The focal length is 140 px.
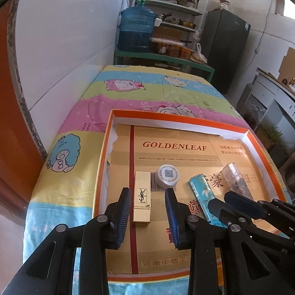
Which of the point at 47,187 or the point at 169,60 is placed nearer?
the point at 47,187

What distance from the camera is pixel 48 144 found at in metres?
0.189

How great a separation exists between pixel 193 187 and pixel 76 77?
0.333 m

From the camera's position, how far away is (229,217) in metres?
0.103

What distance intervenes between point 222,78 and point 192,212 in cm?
236.4

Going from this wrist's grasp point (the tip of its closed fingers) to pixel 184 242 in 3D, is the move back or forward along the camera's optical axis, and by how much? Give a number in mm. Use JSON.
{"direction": "back", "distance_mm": 66}

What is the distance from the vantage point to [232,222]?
0.097 m

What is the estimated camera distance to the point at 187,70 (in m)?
1.913

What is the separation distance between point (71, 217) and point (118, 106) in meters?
0.235

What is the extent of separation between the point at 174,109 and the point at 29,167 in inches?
11.91

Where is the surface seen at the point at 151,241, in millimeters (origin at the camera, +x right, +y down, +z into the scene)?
(4, 98, 123)

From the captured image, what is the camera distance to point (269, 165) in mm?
196

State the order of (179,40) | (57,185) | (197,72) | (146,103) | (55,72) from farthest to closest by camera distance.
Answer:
(197,72)
(179,40)
(146,103)
(55,72)
(57,185)

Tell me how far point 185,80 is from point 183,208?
22.16 inches

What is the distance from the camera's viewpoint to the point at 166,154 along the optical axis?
0.210 m

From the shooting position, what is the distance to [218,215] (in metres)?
0.121

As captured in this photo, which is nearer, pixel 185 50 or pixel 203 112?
pixel 203 112

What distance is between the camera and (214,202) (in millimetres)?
129

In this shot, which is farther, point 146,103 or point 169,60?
point 169,60

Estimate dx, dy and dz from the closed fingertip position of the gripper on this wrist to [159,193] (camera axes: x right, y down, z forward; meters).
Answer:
(0.013, 0.014, 0.035)

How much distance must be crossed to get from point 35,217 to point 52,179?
5.9cm

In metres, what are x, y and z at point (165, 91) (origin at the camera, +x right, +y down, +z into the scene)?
(0.051, -0.162, 0.383)

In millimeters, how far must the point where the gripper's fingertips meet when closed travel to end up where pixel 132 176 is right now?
51

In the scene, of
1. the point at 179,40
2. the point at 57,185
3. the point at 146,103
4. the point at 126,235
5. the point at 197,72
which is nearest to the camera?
the point at 126,235

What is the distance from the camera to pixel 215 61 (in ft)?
5.345

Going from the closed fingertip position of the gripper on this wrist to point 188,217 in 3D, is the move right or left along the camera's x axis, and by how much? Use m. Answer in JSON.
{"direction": "right", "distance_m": 0.024}

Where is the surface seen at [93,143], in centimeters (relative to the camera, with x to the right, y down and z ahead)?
(-8.4, -0.8, 20.7)
